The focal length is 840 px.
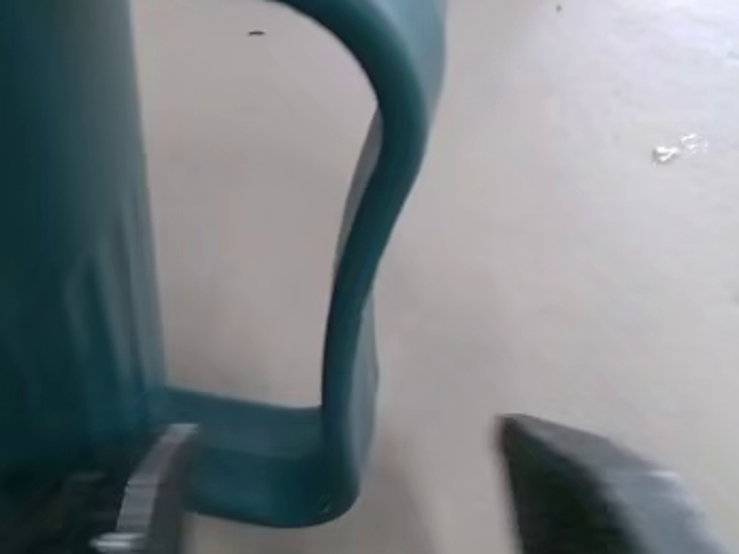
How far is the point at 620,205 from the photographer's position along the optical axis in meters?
0.168

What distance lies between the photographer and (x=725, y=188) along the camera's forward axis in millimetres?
174

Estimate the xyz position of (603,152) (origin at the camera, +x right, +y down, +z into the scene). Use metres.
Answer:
(0.046, -0.024, 0.179)

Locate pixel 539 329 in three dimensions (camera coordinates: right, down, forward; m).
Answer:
(0.027, 0.009, 0.142)

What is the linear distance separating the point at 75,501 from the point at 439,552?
5.5 centimetres

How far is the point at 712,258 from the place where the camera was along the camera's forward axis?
159 mm

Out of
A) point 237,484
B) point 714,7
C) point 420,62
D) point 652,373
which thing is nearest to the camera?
point 420,62

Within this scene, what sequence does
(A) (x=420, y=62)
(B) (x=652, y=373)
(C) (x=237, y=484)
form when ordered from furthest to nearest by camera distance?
(B) (x=652, y=373) > (C) (x=237, y=484) > (A) (x=420, y=62)

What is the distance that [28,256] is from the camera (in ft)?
0.232

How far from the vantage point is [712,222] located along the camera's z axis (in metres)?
0.166

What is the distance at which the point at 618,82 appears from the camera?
0.198m

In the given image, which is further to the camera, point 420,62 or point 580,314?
point 580,314

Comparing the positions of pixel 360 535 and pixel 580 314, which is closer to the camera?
pixel 360 535

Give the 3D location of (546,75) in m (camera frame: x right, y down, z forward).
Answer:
(0.038, -0.044, 0.197)

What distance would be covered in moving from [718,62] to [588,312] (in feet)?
0.299

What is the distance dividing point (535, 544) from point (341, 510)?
25 mm

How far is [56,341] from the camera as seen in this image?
7.6 cm

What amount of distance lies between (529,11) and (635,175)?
0.063 meters

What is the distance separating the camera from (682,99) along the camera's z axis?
195 millimetres

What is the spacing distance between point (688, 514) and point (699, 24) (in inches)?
6.78

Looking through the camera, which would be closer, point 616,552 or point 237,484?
point 616,552

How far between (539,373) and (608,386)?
0.011m

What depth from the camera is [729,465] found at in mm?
127
